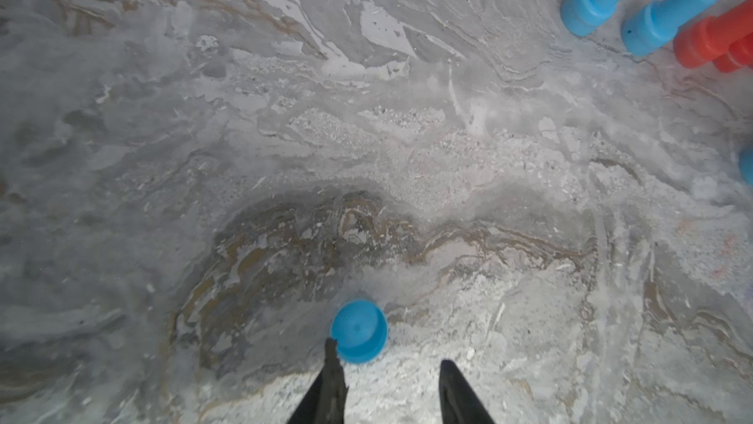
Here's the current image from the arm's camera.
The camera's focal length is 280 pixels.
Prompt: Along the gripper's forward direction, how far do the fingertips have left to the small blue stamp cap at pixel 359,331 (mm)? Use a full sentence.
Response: The axial distance from the jaws to the small blue stamp cap at pixel 359,331 is 31 mm.

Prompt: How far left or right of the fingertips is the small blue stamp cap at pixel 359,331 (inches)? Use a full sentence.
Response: Seen from the wrist camera, the small blue stamp cap at pixel 359,331 is offset from the fingertips by 0.6 in to the left.

